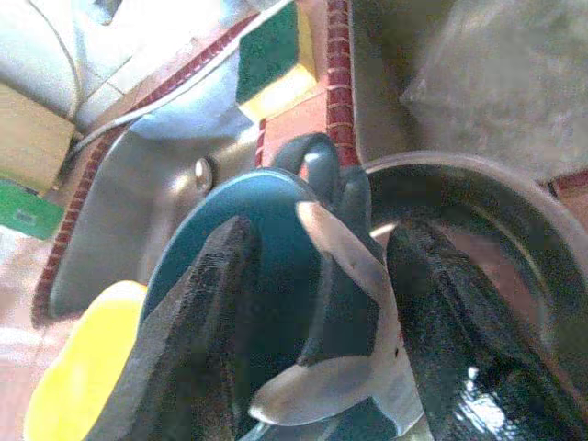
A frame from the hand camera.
Q1. Tell me: pixel (210, 18) or the handle seen at (322, 175), which is nearer the camera?
A1. the handle seen at (322, 175)

Q2. Let me know the depth of pixel (93, 242).
A2. roughly 56.4 cm

Q3. Which is at less depth: pixel (322, 229) or pixel (563, 239)?
A3. pixel (322, 229)

